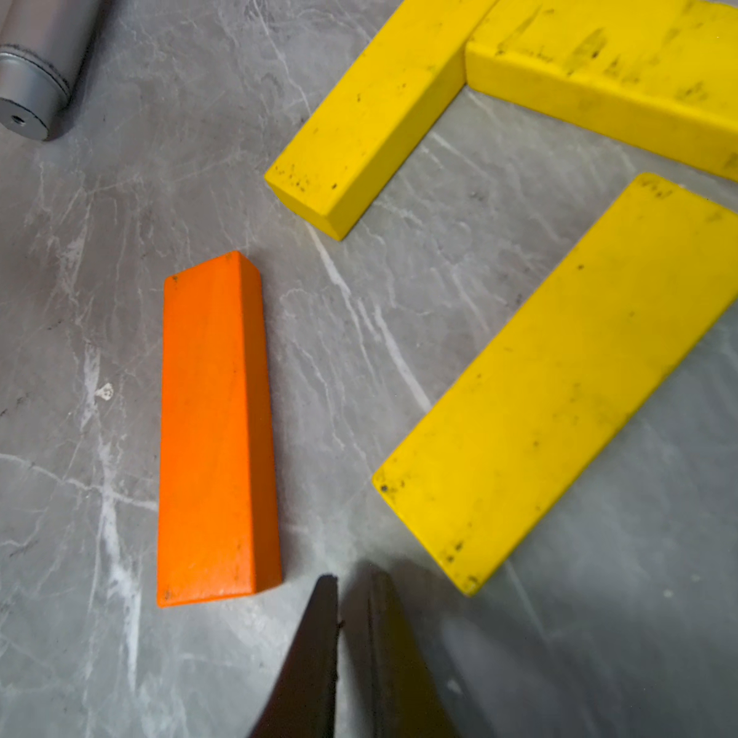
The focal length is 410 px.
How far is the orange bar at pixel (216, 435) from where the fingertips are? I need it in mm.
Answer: approximately 52 mm
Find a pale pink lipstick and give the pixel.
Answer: I can't answer that: there isn't a pale pink lipstick in the photo.
